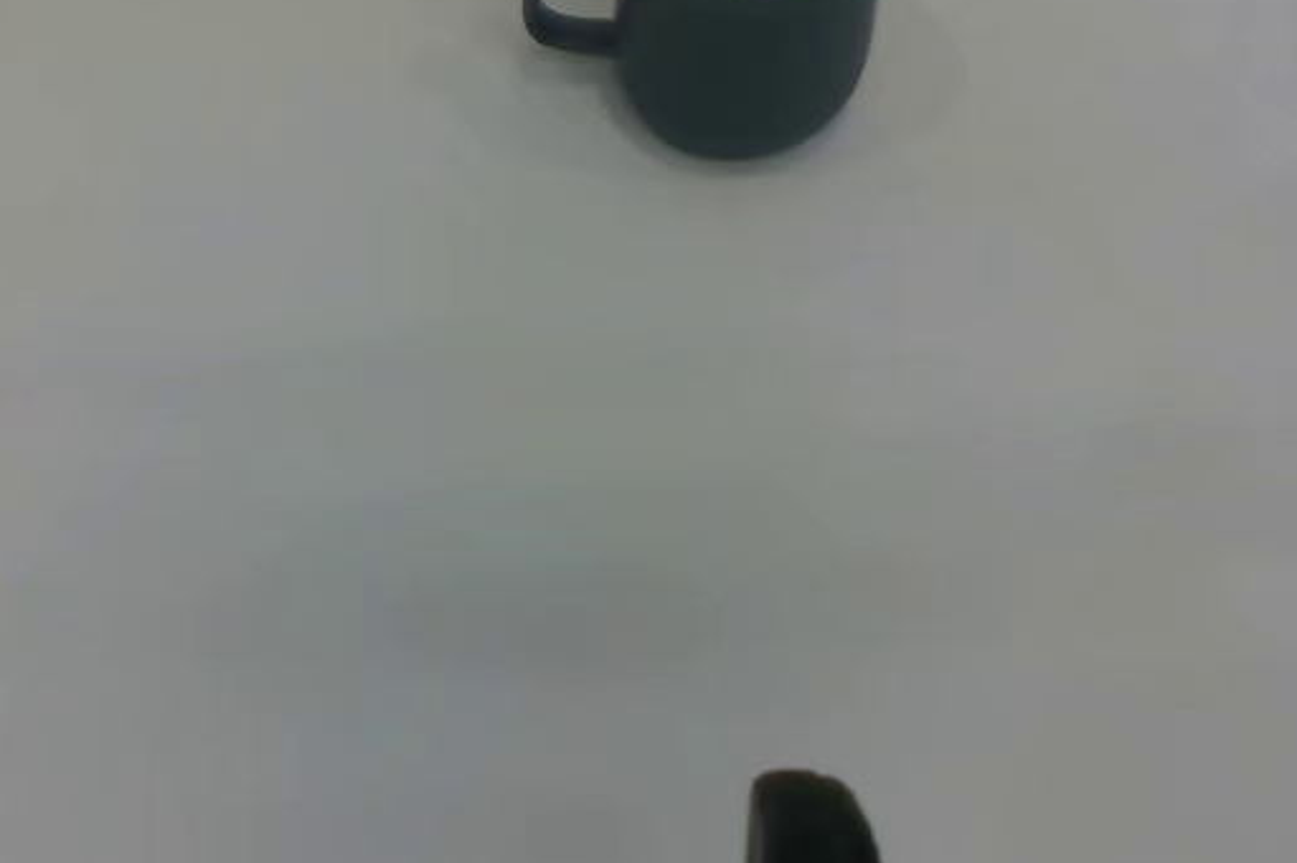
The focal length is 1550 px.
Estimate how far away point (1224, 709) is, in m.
0.483
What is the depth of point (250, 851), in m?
0.466
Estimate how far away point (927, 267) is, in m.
0.557
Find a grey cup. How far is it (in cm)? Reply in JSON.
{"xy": [739, 29], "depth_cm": 50.8}
